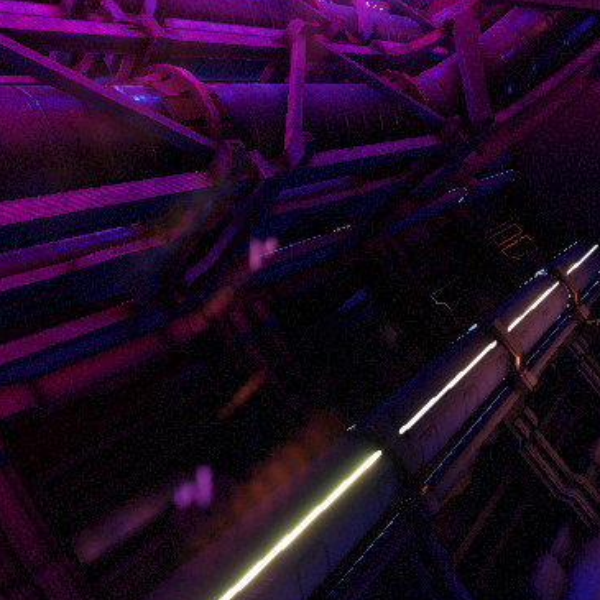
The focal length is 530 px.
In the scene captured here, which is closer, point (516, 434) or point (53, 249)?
point (53, 249)

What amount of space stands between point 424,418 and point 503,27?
7471 mm

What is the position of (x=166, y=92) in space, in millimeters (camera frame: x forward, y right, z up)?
(5354, -1365, 2033)

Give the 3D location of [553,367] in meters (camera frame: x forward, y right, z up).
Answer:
(15.39, 6.82, -1.97)

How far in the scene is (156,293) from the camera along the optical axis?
611cm

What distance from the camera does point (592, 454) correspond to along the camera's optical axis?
1333 cm

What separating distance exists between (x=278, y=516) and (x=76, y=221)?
14.0 feet

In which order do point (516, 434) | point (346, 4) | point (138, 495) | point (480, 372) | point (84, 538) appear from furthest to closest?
point (346, 4) → point (516, 434) → point (480, 372) → point (138, 495) → point (84, 538)

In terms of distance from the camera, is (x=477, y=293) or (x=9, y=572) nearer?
(x=9, y=572)

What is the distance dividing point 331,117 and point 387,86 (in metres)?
1.19

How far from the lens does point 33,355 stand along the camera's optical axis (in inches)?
203

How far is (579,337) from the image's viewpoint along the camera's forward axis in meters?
15.9

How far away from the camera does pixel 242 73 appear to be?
9390 millimetres

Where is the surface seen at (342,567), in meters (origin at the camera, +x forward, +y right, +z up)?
(6.74, 0.54, -3.56)

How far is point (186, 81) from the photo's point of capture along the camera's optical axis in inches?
216

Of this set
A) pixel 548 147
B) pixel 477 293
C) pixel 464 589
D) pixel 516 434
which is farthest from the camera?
pixel 548 147

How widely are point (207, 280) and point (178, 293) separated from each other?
47cm

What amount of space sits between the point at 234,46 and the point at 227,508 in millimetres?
5833

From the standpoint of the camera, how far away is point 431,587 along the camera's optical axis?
7936 mm

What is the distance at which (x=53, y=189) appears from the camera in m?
4.28

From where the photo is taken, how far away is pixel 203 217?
5254 millimetres

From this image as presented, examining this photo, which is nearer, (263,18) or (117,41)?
(117,41)

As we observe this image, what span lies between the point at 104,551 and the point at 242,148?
4870 millimetres
